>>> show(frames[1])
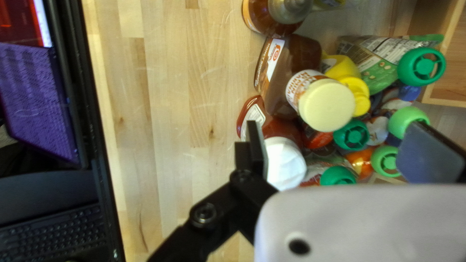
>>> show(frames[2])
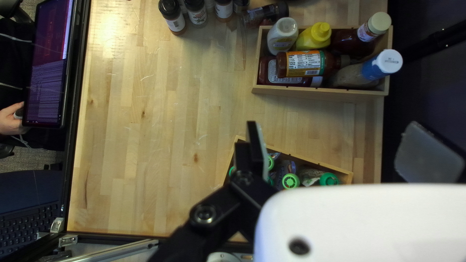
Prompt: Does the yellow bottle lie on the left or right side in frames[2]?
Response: right

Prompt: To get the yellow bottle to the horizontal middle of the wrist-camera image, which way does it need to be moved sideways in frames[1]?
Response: left

